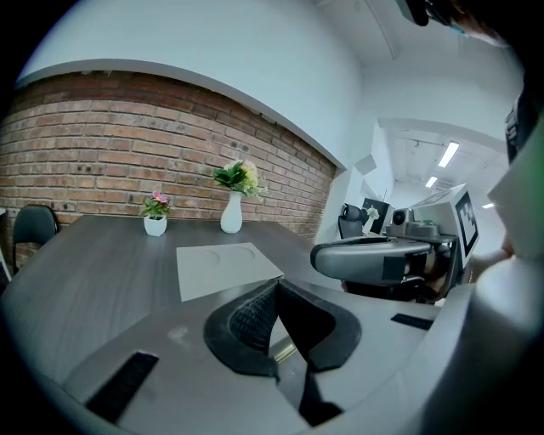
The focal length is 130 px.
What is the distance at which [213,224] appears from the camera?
639mm

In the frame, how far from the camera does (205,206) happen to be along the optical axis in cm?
65.0

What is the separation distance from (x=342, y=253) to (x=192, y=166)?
0.707 metres

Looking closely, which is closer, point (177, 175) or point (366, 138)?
point (177, 175)

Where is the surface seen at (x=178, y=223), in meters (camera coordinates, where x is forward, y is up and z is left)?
(0.530, -0.034, 0.457)

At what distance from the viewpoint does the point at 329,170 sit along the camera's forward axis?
4.122ft

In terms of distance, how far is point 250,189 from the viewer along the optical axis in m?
0.568

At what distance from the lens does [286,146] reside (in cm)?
84.4

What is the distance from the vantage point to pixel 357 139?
1.103 metres

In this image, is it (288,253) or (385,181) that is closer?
(288,253)

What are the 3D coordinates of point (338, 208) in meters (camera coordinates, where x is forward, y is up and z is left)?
(1.300, 0.090, -0.694)

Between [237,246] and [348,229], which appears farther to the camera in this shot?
[348,229]

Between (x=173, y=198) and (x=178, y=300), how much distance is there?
522mm

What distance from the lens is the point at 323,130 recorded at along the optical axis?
2.751 feet

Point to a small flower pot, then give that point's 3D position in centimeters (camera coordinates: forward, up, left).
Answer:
(155, 223), at (35.8, -2.2, 42.4)

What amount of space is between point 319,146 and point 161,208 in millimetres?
1062

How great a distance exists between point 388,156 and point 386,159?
0.817 ft

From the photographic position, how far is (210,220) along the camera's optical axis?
681 mm
